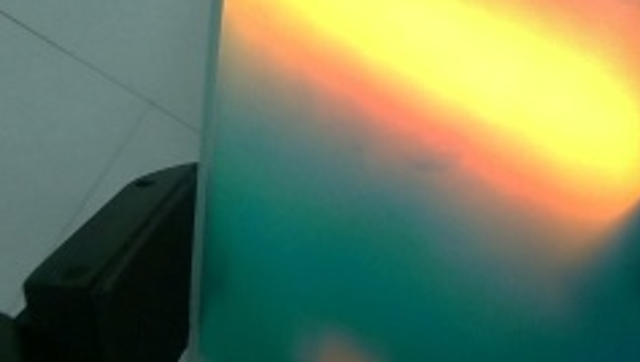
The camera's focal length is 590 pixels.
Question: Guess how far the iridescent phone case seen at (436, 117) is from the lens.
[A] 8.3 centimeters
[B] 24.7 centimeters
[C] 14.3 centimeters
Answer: [A] 8.3 centimeters

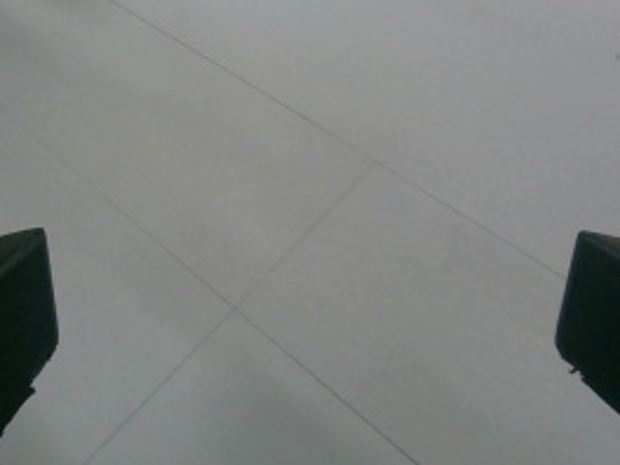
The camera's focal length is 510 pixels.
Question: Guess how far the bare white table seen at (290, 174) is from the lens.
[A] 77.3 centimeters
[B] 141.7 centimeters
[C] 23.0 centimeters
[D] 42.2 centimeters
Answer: [C] 23.0 centimeters

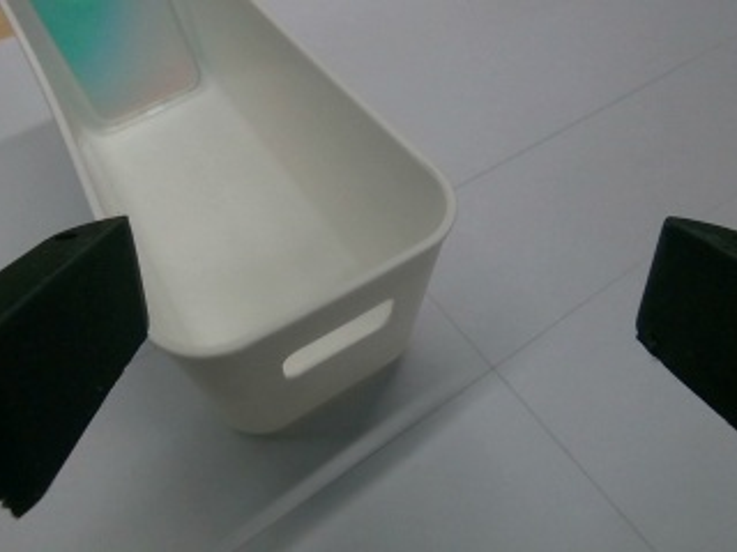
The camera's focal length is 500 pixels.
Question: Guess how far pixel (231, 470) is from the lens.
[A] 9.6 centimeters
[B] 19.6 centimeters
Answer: [B] 19.6 centimeters

